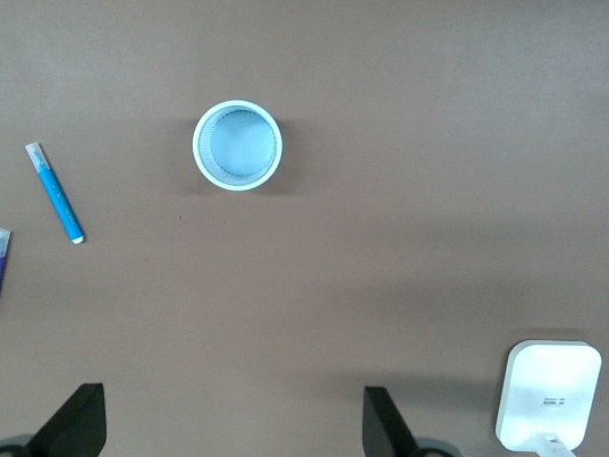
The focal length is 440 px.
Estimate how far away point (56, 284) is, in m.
0.581
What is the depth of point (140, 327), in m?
0.594
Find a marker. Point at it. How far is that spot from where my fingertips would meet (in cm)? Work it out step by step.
Where the fingertips would meet: pixel (239, 397), depth ≈ 16.4 cm
Marker: pixel (44, 172), depth ≈ 53.9 cm
Ahead = object depth - fingertip depth = 53.9 - 16.4 = 37.5 cm
Right of the fingertips ≈ -26.5 cm
Down from the fingertips ≈ -14.0 cm
Straight-line distance = √(ahead² + right² + down²) = √(37.5² + (-26.5)² + (-14.0)²) = 48.0 cm
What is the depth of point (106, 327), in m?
0.595
